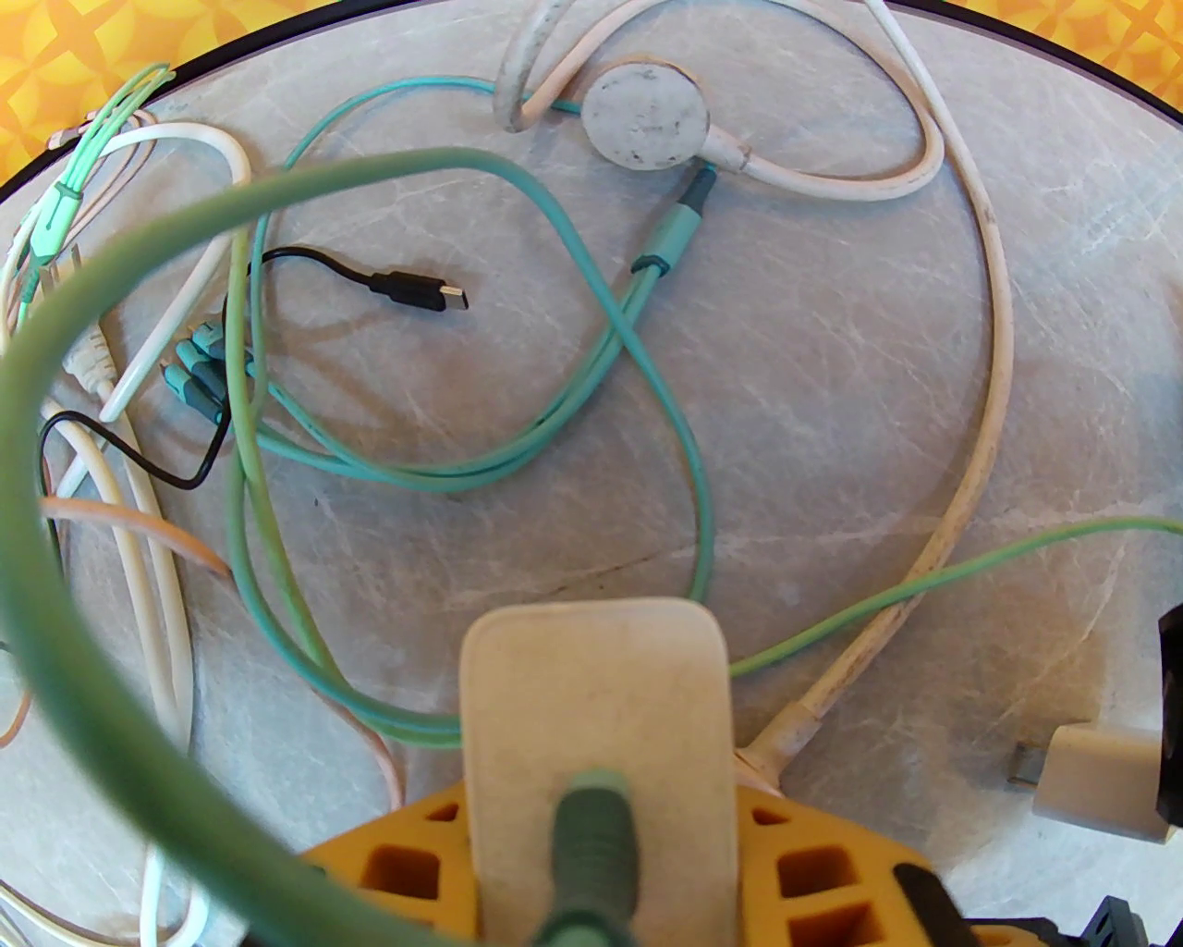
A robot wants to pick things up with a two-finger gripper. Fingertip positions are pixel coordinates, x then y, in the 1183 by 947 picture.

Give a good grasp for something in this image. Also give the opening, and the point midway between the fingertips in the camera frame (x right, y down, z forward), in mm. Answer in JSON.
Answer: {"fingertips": [[374, 333], [422, 252]], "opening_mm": 28, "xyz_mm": [-54, -57, 162]}

